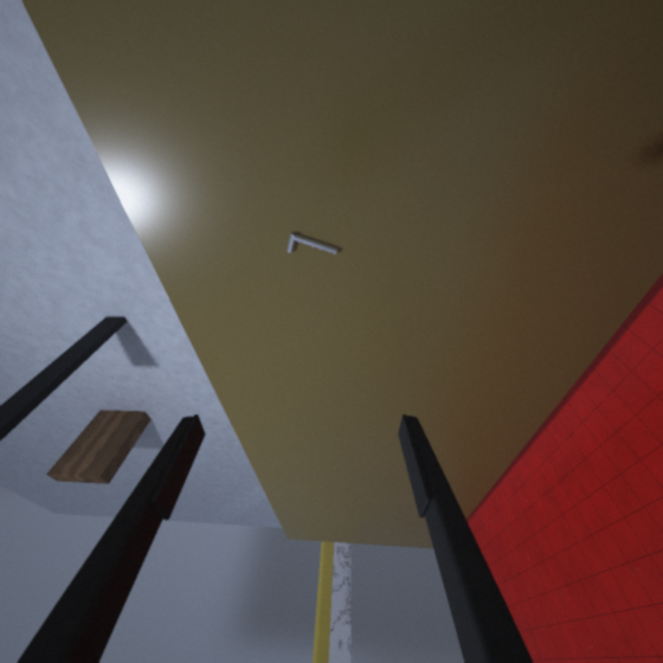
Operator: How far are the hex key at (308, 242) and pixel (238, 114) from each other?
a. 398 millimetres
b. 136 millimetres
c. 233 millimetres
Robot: b
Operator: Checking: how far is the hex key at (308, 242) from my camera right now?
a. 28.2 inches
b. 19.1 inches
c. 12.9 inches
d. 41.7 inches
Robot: c
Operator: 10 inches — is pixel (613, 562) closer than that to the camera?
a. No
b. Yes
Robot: a
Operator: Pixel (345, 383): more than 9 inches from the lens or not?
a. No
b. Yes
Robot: b
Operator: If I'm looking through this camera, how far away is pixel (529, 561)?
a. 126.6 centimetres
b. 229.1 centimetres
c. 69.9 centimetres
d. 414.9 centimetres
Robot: c
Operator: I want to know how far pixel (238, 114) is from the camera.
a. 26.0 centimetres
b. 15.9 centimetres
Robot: a
